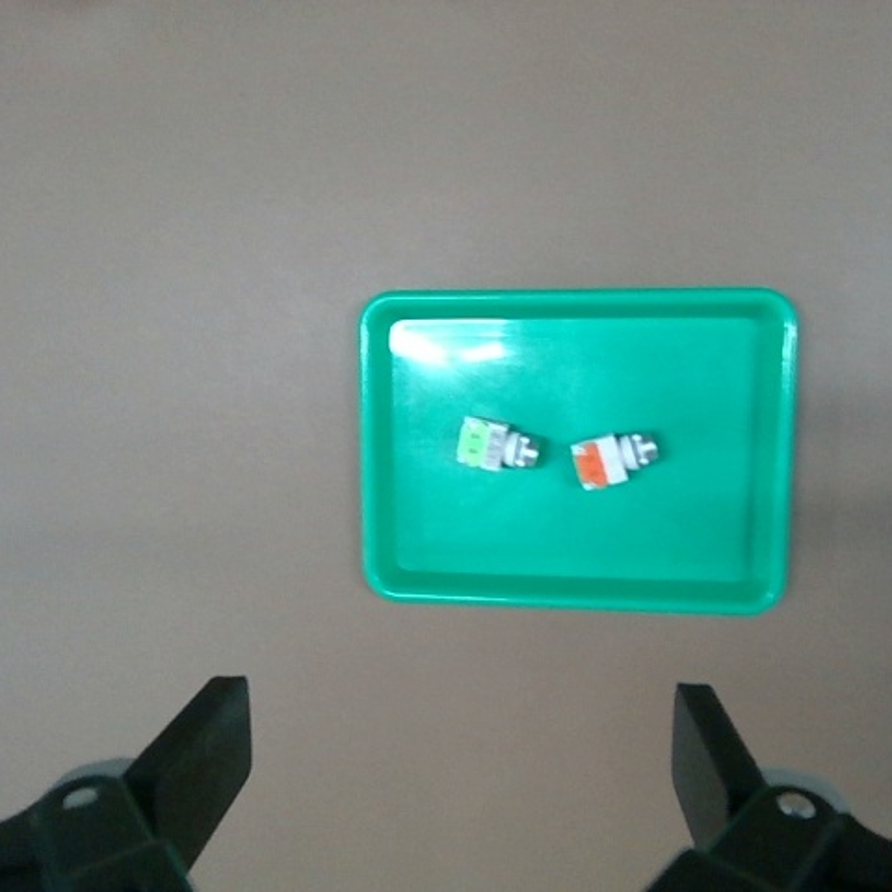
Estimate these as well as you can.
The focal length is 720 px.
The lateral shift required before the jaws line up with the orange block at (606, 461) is 8.6 cm right.
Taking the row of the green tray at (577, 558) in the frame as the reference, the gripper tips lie below it.
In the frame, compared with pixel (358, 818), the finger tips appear higher.
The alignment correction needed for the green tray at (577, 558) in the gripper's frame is 6.7 cm right and 6.3 cm down.
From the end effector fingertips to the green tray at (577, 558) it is 44.5 cm.
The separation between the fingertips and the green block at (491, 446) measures 41.2 cm.
